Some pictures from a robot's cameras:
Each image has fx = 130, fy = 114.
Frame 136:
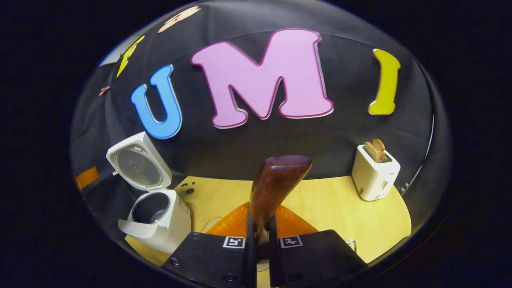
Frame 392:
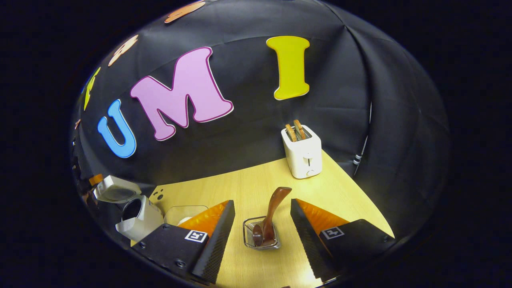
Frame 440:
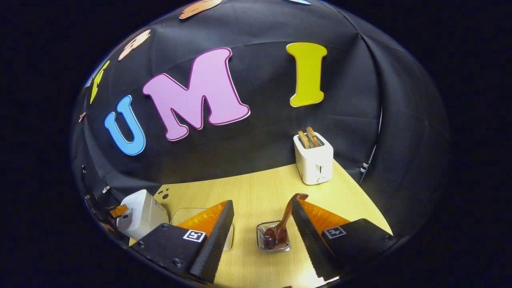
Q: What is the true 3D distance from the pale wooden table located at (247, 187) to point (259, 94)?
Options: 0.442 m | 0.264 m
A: 0.442 m
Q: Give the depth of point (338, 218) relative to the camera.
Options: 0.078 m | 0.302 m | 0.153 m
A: 0.078 m
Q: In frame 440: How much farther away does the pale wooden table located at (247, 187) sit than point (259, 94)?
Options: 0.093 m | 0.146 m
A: 0.146 m
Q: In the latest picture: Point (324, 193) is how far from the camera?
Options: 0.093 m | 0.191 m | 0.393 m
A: 0.393 m
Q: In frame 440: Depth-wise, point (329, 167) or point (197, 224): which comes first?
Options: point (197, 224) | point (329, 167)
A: point (197, 224)
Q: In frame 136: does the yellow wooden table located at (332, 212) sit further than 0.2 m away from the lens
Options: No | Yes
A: Yes
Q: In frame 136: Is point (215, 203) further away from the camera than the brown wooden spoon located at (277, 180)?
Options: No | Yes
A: Yes
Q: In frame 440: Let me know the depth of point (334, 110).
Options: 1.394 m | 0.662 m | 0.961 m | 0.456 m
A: 0.456 m
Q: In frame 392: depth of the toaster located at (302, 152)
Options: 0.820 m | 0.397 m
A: 0.397 m
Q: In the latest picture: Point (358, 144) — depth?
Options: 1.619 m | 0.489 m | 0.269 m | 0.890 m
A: 0.489 m
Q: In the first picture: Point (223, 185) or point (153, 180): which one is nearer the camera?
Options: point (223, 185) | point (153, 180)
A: point (153, 180)
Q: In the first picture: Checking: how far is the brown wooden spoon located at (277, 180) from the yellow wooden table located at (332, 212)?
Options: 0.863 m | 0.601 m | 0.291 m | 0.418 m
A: 0.418 m
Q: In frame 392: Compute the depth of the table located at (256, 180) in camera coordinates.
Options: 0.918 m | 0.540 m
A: 0.540 m
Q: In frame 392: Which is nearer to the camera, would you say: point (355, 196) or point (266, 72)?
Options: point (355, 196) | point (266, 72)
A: point (355, 196)
